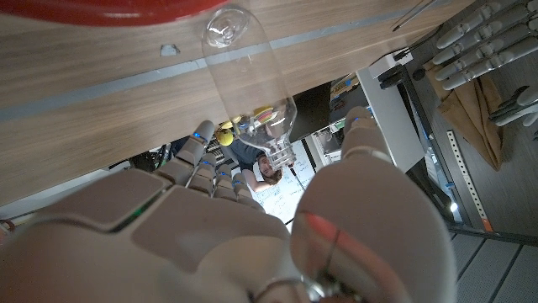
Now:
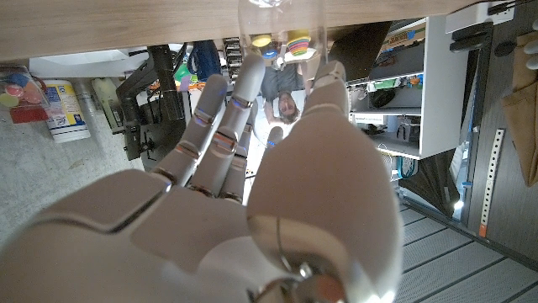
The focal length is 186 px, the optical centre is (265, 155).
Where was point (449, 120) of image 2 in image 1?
[407, 136]
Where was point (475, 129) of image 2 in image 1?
[430, 136]
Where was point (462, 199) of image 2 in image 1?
[453, 200]
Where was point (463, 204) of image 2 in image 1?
[457, 205]
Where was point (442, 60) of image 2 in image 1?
[380, 96]
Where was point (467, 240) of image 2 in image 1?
[481, 239]
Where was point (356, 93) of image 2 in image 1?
[323, 136]
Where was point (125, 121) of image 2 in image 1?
hidden
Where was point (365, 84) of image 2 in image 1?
[328, 127]
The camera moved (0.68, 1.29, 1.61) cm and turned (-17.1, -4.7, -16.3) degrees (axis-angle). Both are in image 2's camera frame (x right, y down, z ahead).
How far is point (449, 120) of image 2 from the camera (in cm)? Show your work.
In image 1: (407, 136)
Lens distortion: small
With the camera's turn undone = (407, 136) rotated by (17.1, 4.7, 16.3) degrees = (448, 123)
Disparity in y = 123 - 120 = 3 px, too small to triangulate
Depth by eye ≈ 154.8 cm
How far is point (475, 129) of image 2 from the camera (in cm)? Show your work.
In image 1: (430, 136)
Lens distortion: small
With the camera's turn undone = (430, 136) rotated by (17.1, 4.7, 16.3) degrees = (474, 131)
Disparity in y = 131 - 129 = 2 px, too small to triangulate
Depth by eye ≈ 151.6 cm
